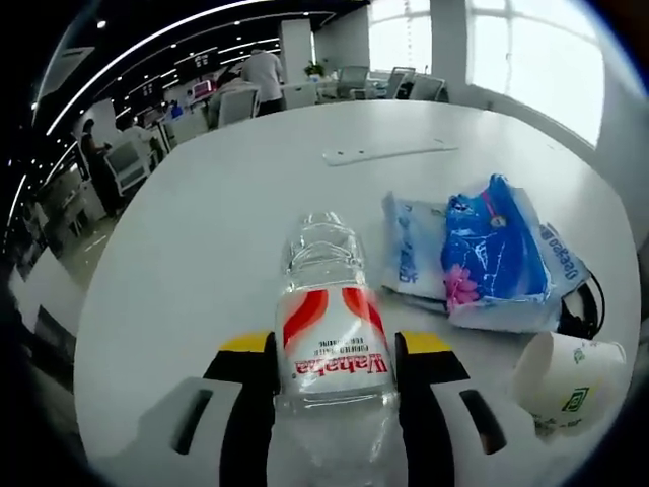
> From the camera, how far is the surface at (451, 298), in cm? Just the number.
11.2
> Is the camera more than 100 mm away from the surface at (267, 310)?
yep
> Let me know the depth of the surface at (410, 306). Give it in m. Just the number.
0.142
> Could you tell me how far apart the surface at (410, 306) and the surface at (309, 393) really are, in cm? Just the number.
10.3
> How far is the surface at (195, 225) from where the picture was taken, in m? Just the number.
0.231
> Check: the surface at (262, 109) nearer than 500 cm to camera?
yep
